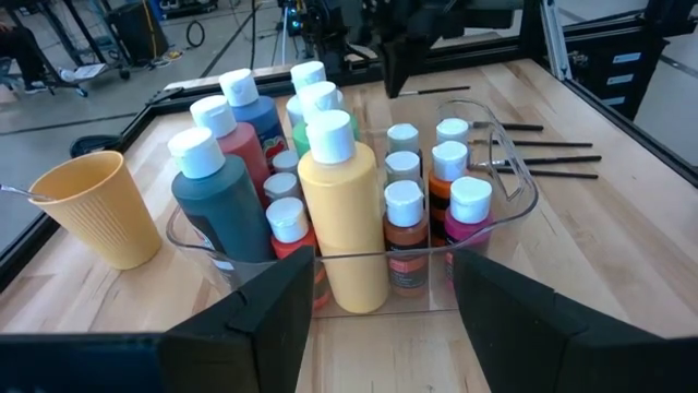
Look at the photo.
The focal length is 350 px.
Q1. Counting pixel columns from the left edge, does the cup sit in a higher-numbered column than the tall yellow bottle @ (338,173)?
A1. no

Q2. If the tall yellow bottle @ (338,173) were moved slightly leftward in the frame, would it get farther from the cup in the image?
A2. no

